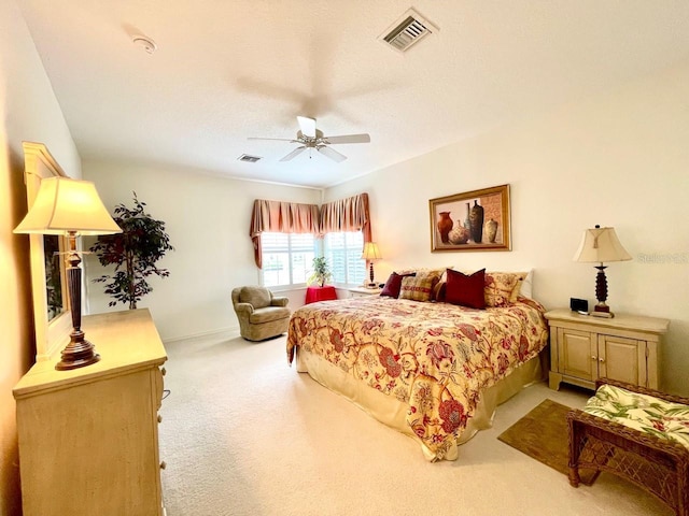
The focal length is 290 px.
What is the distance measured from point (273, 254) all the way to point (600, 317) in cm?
490

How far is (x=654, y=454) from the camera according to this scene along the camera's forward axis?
1382mm

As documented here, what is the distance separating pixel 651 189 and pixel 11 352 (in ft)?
14.4

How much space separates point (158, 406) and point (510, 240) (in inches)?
143

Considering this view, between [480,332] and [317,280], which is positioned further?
[317,280]

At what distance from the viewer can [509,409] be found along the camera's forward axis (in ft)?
7.98

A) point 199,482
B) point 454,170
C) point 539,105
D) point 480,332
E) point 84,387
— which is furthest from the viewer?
point 454,170

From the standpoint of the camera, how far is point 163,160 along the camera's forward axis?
13.7ft

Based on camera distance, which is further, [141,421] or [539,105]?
[539,105]

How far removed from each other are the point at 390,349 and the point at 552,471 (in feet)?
3.88

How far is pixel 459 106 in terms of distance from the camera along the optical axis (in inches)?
114

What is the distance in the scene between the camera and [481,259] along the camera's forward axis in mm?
3719

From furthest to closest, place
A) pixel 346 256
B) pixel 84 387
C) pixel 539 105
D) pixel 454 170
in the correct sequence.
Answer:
pixel 346 256 → pixel 454 170 → pixel 539 105 → pixel 84 387

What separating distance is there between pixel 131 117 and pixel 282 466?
3.40 meters

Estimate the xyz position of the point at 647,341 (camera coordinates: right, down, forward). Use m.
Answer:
(2.33, 0.64, 2.22)

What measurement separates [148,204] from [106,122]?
1694 mm

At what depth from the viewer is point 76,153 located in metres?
3.60

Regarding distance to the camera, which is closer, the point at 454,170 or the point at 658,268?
the point at 658,268

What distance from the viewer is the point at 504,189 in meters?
3.44

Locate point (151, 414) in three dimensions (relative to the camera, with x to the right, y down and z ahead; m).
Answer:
(-0.83, 0.67, 1.24)

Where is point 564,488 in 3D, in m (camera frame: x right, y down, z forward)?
(1.24, 1.30, 1.62)

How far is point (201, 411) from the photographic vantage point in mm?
2555

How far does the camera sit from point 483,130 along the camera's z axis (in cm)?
353
